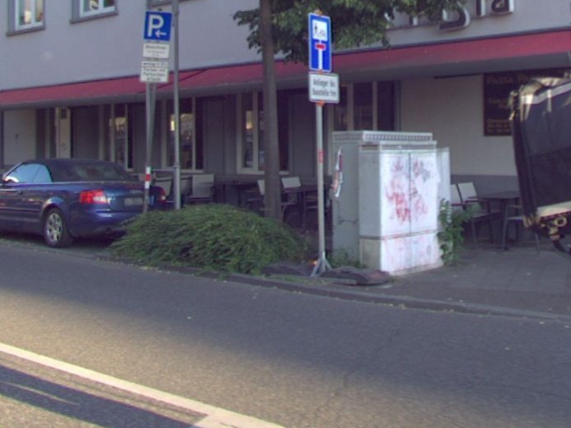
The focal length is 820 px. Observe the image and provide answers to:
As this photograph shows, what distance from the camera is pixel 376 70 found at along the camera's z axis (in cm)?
1199

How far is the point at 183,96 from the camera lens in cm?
1486

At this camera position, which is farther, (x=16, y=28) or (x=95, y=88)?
(x=16, y=28)

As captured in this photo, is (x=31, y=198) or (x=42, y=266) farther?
(x=31, y=198)

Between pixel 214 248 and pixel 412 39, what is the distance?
5.56m

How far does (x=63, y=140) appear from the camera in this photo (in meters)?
21.9

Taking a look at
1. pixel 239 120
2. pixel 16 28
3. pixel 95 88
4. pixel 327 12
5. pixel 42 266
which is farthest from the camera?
pixel 16 28

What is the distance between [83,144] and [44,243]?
26.7 ft

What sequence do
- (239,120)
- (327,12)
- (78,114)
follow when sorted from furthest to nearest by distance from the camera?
(78,114) > (239,120) > (327,12)

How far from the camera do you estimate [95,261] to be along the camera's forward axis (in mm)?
11852

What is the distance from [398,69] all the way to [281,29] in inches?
82.5

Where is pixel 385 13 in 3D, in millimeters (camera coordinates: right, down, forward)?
(1472, -2862, 11743)

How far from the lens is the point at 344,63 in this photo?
13.9m

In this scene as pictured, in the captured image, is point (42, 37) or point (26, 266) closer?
point (26, 266)

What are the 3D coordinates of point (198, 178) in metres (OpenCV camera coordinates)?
(-1.86, -0.77, 17.84)

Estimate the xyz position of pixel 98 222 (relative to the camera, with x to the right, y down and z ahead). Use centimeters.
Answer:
(-276, 10, 1252)

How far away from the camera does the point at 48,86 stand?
72.0 feet

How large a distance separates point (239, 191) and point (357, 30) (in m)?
6.25

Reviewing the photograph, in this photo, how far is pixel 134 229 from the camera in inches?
503

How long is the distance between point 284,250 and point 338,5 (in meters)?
3.05

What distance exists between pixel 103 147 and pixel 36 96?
241 cm

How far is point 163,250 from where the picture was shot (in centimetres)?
1101

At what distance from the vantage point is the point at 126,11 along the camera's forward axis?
1933 cm
